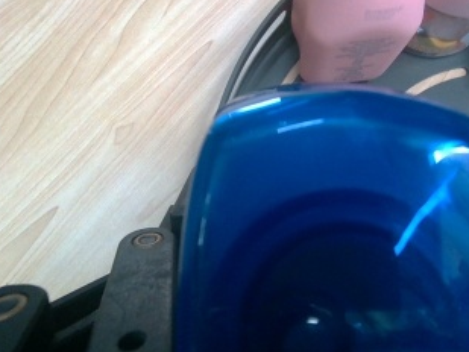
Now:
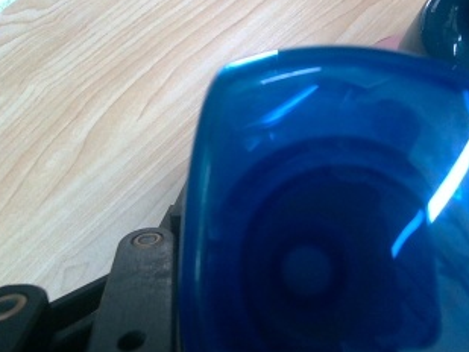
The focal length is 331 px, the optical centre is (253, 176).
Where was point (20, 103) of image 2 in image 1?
[65, 7]
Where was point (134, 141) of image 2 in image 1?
[160, 34]
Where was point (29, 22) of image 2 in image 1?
out of view
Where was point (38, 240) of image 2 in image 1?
[93, 109]
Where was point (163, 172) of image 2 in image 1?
[185, 55]
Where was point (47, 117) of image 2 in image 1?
[89, 17]
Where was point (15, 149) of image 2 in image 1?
[66, 43]
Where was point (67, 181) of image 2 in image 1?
[110, 65]
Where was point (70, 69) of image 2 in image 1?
out of view
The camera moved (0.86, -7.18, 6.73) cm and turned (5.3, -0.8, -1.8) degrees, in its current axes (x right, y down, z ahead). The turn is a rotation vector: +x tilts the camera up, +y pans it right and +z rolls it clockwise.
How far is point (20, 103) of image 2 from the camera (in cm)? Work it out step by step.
Match in image 1: (65, 7)
Lens distortion: small
Corrected for the turn = (65, 7) rotated by (-5.3, 0.8, 1.8) degrees = (83, 40)
Disparity in x = 83 - 20 = 63 px
Pixels from centre = 83 - 253 = -170 px
Depth = (focal length · move right - pixels from centre · move ahead) / disparity = (331 · 0.86 - (-170) · 6.73) / 63 = (284.66 - (-1144.1)) / 63 = 1428.76 / 63 = 22.7 cm
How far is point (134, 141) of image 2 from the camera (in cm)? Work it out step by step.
Match in image 1: (160, 34)
Lens distortion: small
Corrected for the turn = (160, 34) rotated by (-5.3, 0.8, 1.8) degrees = (172, 67)
Disparity in y = 67 - 141 = -74 px
Pixels from centre = 67 - 176 = -109 px
Depth = (focal length · move down - pixels from centre · move ahead) / disparity = (331 · (-7.18) - (-109) · 6.73) / (-74) = (-2376.58 - (-733.57)) / (-74) = -1643.01 / (-74) = 22.2 cm
